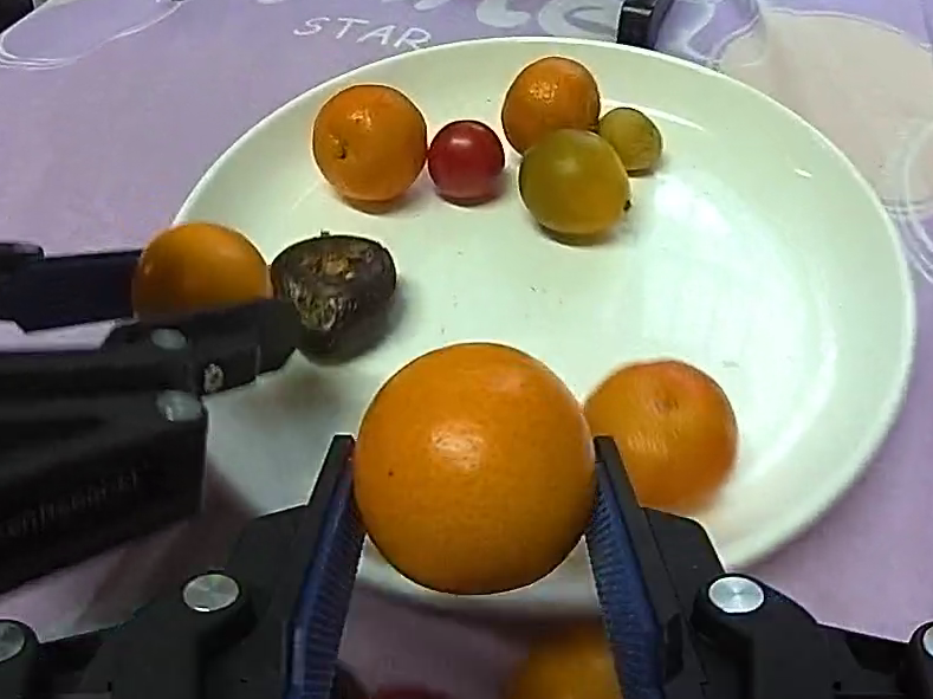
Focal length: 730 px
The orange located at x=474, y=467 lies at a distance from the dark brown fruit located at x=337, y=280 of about 0.143 meters.
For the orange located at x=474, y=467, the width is 0.034 meters.
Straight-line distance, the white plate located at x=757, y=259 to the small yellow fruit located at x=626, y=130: 0.073 meters.
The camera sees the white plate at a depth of 0.255 meters.
